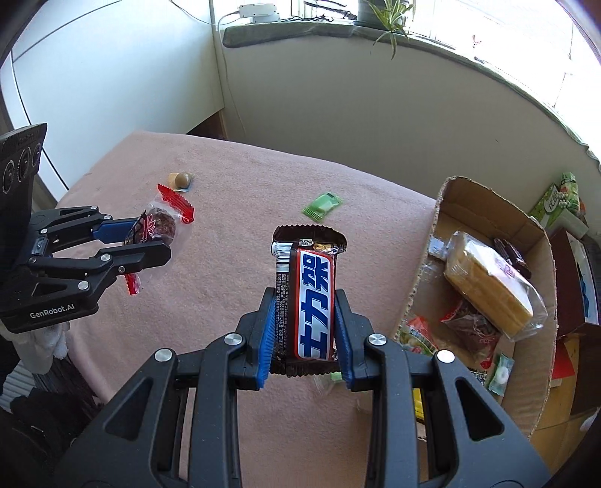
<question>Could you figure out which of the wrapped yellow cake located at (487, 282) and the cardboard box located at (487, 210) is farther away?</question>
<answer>cardboard box</answer>
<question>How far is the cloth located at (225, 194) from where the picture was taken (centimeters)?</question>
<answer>28.7</answer>
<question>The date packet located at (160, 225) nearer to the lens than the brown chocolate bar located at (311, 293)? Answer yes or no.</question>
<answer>No</answer>
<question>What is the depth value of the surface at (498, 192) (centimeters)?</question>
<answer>53.2</answer>
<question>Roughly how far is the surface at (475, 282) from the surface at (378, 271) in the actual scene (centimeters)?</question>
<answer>10.0</answer>
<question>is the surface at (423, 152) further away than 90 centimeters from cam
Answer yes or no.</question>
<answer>No</answer>
